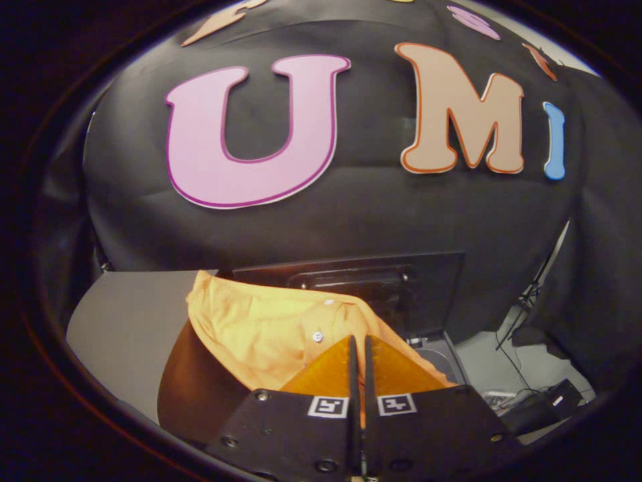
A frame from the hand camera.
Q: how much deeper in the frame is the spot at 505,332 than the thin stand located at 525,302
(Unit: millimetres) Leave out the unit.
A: 105
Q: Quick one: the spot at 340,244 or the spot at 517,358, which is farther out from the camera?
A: spot at 517,358
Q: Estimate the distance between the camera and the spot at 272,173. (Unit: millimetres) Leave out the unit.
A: 289
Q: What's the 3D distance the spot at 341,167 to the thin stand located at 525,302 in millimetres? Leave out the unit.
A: 1146
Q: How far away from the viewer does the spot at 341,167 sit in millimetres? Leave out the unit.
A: 297
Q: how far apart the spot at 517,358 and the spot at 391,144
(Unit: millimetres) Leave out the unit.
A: 1481
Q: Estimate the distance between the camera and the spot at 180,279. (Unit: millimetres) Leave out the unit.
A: 300
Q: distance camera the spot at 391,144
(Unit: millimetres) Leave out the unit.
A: 285
